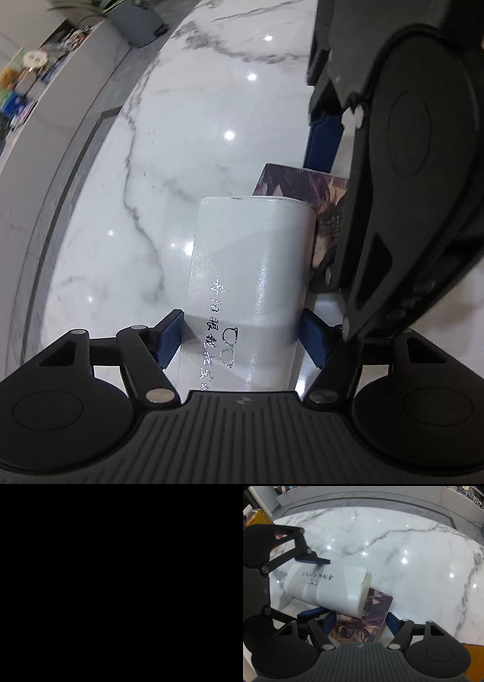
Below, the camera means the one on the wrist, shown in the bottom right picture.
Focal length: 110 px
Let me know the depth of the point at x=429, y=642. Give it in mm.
57
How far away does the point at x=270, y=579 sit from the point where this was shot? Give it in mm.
226
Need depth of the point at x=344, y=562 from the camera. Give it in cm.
20
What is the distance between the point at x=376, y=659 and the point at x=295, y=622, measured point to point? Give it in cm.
7
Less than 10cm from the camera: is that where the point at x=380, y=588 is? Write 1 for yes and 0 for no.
0
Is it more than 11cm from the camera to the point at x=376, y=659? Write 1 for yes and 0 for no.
0
